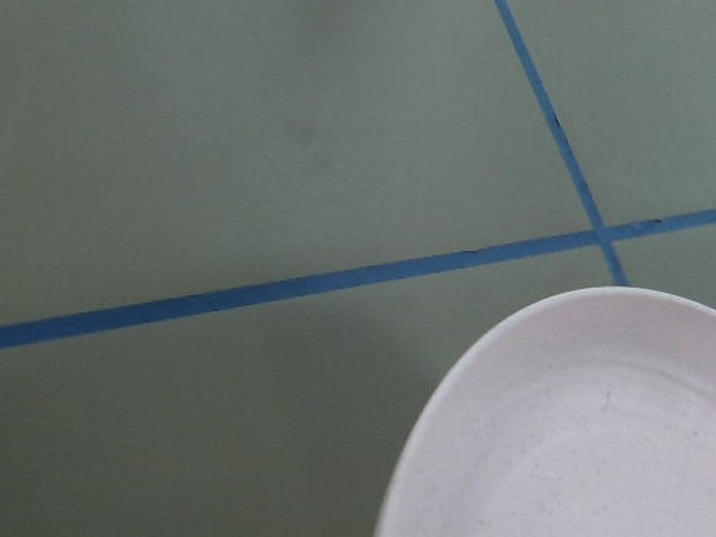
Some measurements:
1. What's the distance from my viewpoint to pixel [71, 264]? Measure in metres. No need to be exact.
0.30 metres.
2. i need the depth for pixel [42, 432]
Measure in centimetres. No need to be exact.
Close to 27 centimetres.
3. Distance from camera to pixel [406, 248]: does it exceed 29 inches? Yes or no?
No.
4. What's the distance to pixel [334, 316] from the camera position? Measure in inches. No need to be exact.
Looks like 14 inches.
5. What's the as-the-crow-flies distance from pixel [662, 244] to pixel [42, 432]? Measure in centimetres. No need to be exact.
The distance is about 38 centimetres.
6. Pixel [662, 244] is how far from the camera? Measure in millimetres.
Depth: 457 millimetres.
